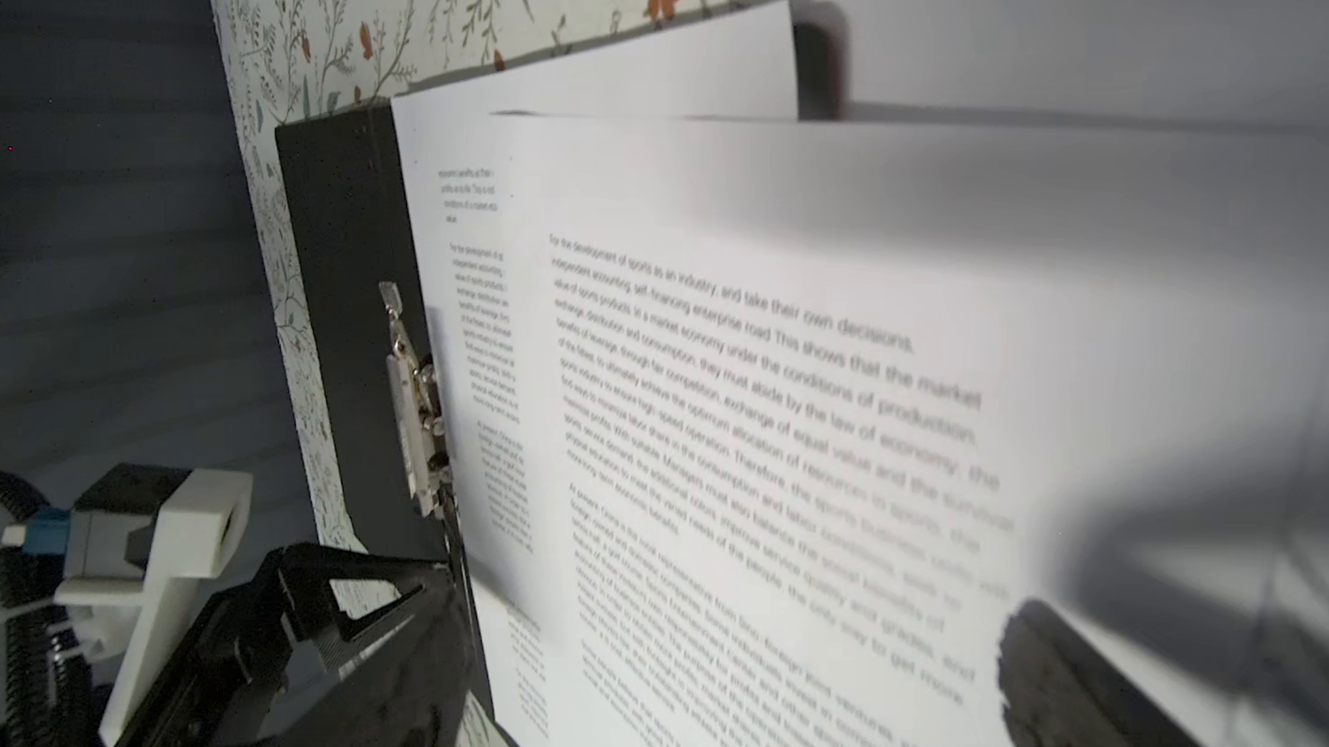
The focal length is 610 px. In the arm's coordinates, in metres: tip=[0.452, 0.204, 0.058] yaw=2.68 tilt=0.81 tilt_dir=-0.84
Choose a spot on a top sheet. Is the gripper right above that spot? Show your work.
Top sheet: pixel (839, 421)
Spot straight below the gripper: (878, 522)
Offset right in the image ≈ -0.010 m
Offset up in the image ≈ 0.018 m
Image right, in the arm's axes = (cos(yaw), sin(yaw)) = (cos(2.68), sin(2.68)) = (-0.895, 0.445)
Image up, in the arm's axes = (-sin(yaw), cos(yaw)) = (-0.445, -0.895)
Move = offset right × image right + offset up × image up = -0.010 × (-0.895, 0.445) + 0.018 × (-0.445, -0.895) = (0.001, -0.021) m
New position = tip + move = (0.452, 0.204) + (0.001, -0.021) = (0.453, 0.183) m
Distance to move = √(0.001² + (-0.021)²) = 0.021 m
Lined up (within 0.02 m)? 0.021 ≥ 0.02, so no
